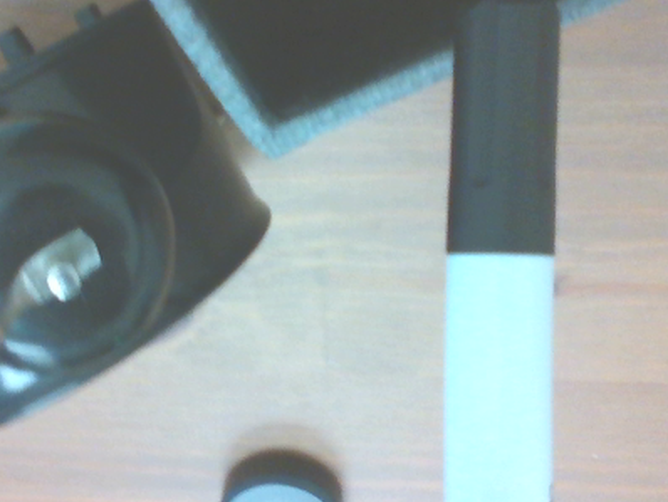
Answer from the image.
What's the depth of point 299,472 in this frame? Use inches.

Point 299,472 sits about 12.3 inches away.

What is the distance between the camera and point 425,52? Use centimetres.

Close to 17.9 centimetres.

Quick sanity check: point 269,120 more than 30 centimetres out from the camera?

no

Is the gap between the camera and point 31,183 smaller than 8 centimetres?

no

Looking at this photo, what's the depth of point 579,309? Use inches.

Maybe 11.3 inches.

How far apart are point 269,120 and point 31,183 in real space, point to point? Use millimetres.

Approximately 47 millimetres.

